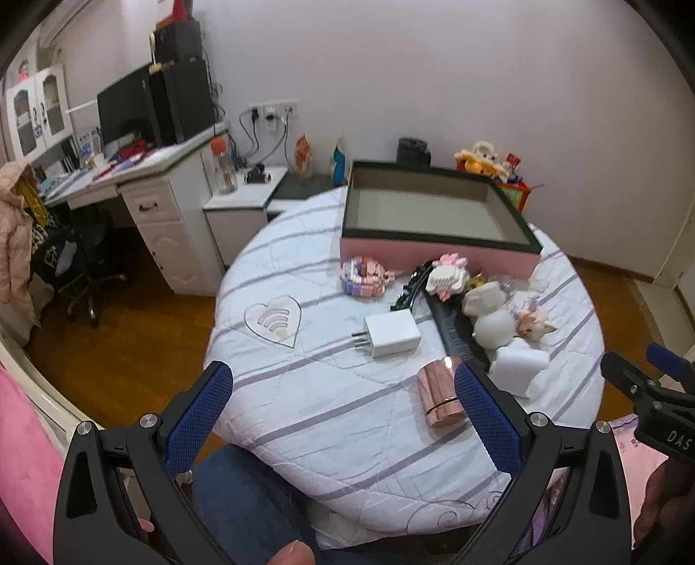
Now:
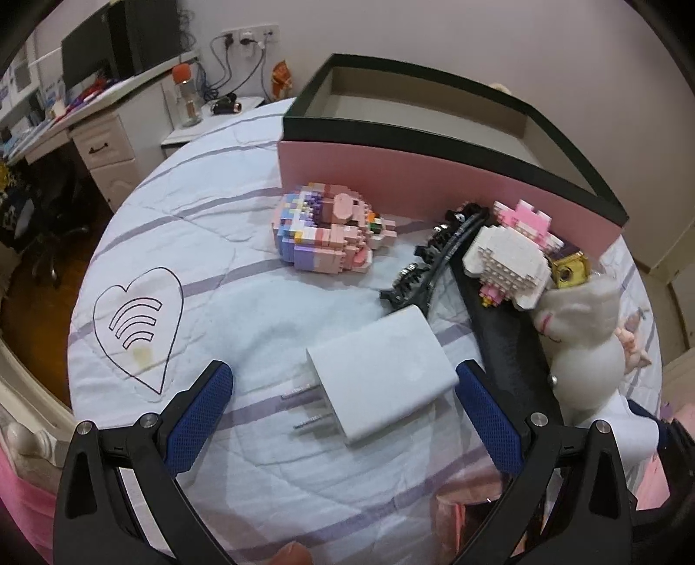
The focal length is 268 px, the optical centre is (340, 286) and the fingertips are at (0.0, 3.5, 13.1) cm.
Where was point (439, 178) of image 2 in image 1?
[415, 250]
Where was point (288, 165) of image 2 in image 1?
[343, 249]
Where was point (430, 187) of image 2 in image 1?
[410, 255]
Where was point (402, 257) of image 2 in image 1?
[397, 289]
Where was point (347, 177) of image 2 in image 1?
[372, 253]
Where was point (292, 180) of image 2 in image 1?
[345, 255]
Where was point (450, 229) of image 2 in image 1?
[419, 274]
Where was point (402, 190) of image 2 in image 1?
[397, 258]
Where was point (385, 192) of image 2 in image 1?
[390, 259]
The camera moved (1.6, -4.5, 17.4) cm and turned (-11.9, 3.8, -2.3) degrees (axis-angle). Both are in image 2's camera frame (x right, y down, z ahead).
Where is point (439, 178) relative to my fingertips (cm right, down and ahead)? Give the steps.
Match in image 1: (415, 250)
Lens distortion: too large to triangulate
Depth ≈ 13.6 cm
Right of the camera ≈ 5.6 cm
Down from the camera ≈ -6.1 cm
From the fingertips = (right, down, depth) - fingertips = (5.6, -6.1, 13.6) - (0.0, 3.5, 13.1) = (5.6, -9.6, 0.5) cm
Is that point where the fingertips would close? no
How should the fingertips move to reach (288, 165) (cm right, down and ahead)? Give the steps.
Match in image 1: (343, 249)
Lens distortion: too large to triangulate
Depth ≈ 13.9 cm
Right of the camera ≈ -3.0 cm
Down from the camera ≈ -6.8 cm
From the fingertips = (right, down, depth) - fingertips = (-3.0, -6.8, 13.9) - (0.0, 3.5, 13.1) = (-3.0, -10.3, 0.8) cm
Is that point where the fingertips would close? no
